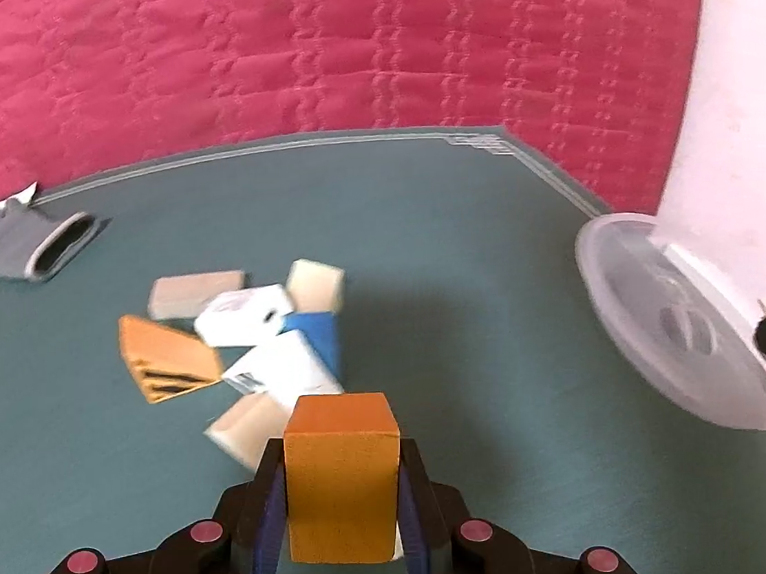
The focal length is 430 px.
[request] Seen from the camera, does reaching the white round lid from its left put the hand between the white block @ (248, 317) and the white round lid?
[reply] yes
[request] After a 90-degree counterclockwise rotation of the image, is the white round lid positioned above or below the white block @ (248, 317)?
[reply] above
